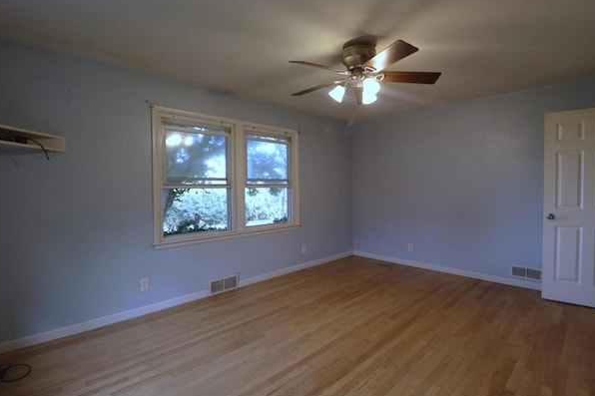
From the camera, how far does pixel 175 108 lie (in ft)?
10.4

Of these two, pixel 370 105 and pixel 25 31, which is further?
pixel 370 105

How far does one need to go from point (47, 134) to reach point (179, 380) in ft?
7.10

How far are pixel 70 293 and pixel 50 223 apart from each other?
0.63 metres

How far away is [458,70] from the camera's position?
286 cm

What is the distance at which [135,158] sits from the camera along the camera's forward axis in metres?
2.93

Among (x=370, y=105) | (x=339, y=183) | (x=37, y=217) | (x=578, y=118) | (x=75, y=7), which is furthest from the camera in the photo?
(x=339, y=183)

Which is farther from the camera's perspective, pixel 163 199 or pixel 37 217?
pixel 163 199

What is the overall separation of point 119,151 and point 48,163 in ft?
1.76

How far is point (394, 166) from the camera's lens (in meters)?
4.75

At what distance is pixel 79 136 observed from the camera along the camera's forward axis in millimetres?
2634

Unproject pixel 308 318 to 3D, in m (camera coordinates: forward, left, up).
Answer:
(2.83, -0.12, -1.18)

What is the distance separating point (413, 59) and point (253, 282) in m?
3.15

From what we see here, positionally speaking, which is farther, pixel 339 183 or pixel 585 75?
pixel 339 183

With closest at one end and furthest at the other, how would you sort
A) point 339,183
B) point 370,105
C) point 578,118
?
point 578,118 → point 370,105 → point 339,183

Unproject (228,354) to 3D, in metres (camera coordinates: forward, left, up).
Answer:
(2.26, 0.53, -1.21)

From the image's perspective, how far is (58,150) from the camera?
2504mm

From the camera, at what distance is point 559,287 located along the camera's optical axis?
3083 mm

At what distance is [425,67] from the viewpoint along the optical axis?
2761mm

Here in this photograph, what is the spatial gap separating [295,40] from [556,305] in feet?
12.2

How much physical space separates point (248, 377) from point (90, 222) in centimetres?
197

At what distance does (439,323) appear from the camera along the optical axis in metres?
2.68

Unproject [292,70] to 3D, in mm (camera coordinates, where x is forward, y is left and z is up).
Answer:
(2891, 51, 1262)
